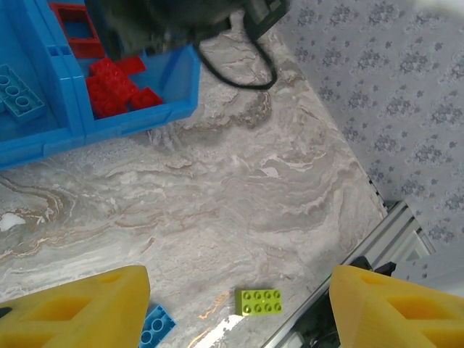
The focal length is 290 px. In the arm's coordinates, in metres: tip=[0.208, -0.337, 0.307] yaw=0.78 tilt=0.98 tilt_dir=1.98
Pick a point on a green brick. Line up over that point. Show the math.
Green brick: at (251, 302)
Spot straight below the gripper: (120, 297)
Offset right in the picture ≈ 0.165 m
Offset up in the picture ≈ -0.003 m
Picture right, in the arm's axes = (cos(yaw), sin(yaw)) = (cos(0.78), sin(0.78)) = (0.711, 0.703)
Picture up, in the arm's axes = (-sin(yaw), cos(yaw)) = (-0.703, 0.711)
Move = offset right × picture right + offset up × picture up = 0.165 × (0.711, 0.703) + (-0.003) × (-0.703, 0.711) = (0.119, 0.114) m
Goal = tip + move = (0.208, -0.337) + (0.119, 0.114) = (0.327, -0.223) m
Length of the move = √(0.119² + 0.114²) = 0.165 m
Lined up before the move (within 0.02 m)? 0.165 ≥ 0.02, so no
